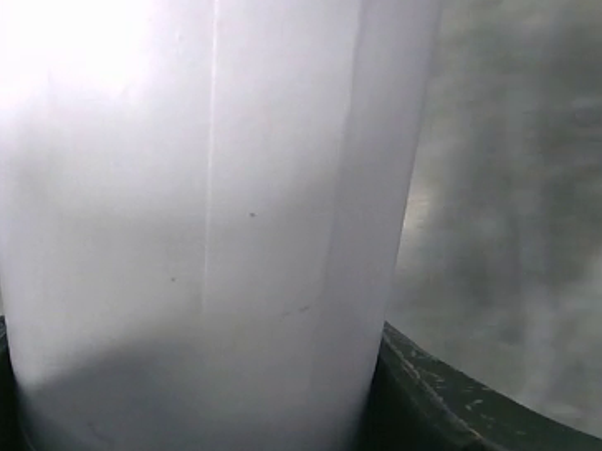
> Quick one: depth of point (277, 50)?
about 2.7 inches
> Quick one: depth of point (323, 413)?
about 3.7 inches
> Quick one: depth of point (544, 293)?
about 9.9 inches
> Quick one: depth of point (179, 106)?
about 2.7 inches
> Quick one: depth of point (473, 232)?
about 10.3 inches
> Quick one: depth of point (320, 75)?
about 2.8 inches
